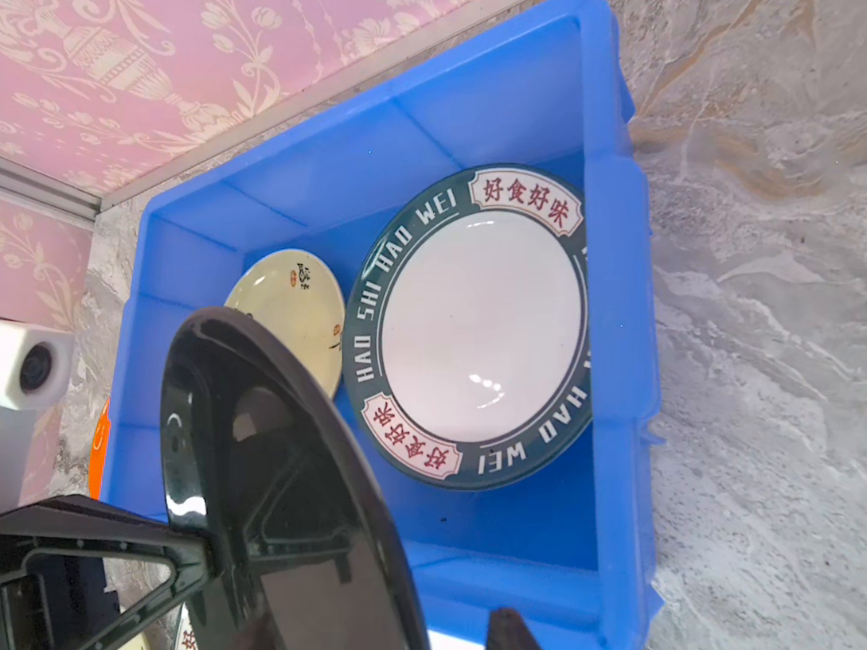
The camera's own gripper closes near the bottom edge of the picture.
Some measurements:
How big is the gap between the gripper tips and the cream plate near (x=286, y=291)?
35.8 centimeters
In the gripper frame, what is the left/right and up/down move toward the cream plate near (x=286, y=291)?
left by 7.0 centimeters / down by 7.9 centimeters
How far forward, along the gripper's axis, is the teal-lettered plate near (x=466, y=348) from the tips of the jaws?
22.3 centimeters
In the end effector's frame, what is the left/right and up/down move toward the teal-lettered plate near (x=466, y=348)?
right by 5.7 centimeters / down by 6.5 centimeters
